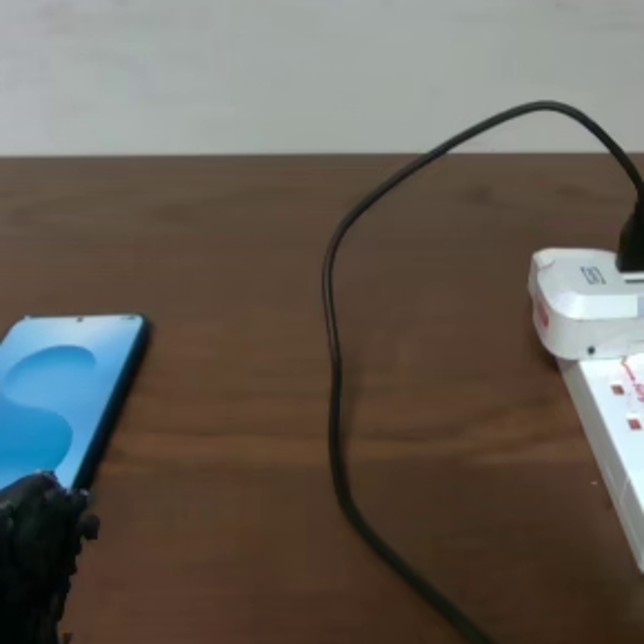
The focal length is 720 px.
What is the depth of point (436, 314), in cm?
41.5
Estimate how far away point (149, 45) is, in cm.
55.6
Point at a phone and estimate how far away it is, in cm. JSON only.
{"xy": [36, 411], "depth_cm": 33.4}
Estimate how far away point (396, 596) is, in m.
0.262
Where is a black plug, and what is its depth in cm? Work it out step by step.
Location: (638, 234)
Edge pixels: (637, 205), (637, 272)
Size in the image = 272 − 205 = 67 px
Actual size ≈ 3.3 cm
Depth = focal length × actual size ÷ size in the image = 720 × 3.3 ÷ 67 = 35.5 cm
